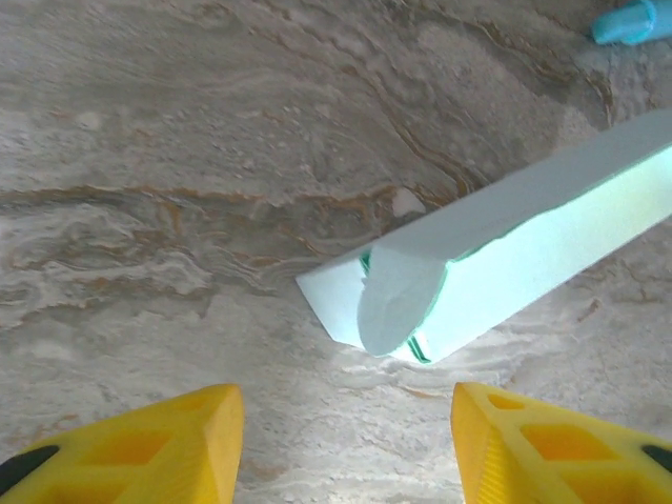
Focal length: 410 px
Operator: So how much further back is the point at 412,25 than the point at 67,274, then? Roughly is fine. Spell it out.
Robot: Eight centimetres.
Operator: So how much further back is the point at 404,374 than the point at 620,220, then? Roughly is fine. Spell it out.
Robot: Nine centimetres.
Operator: So how much further back is the point at 64,107 than the point at 496,452, then? Roughly is fine. Spell it out.
Robot: Fourteen centimetres.
Operator: Depth reading at the point at 135,195? Roughly is fine. Spell it out.
Robot: Twenty-one centimetres.
